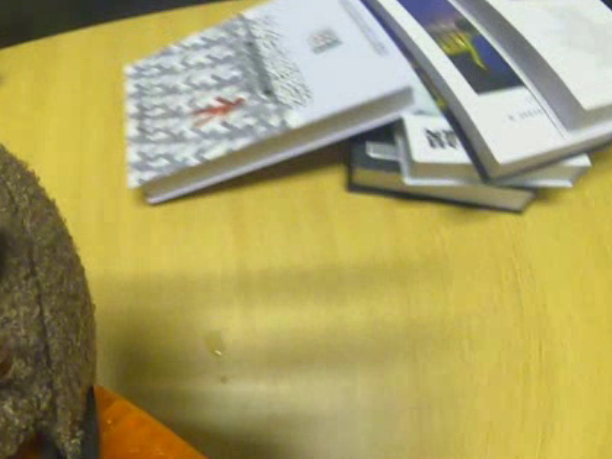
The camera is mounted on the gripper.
Camera-to-round wooden bench @ (437, 348) range in mm? Roughly is fine. Tell me briefly. Maybe 357 mm.
Report the point-to-point distance between the round wooden bench @ (437, 348) and the spot at (441, 165). Measure in mm. Roughly is fine. Tell me briefly. Approximately 150 mm.
Depth estimate for the spot at (441, 165), please. Measure in mm. Roughly is fine. Tell me briefly. 347 mm or so.
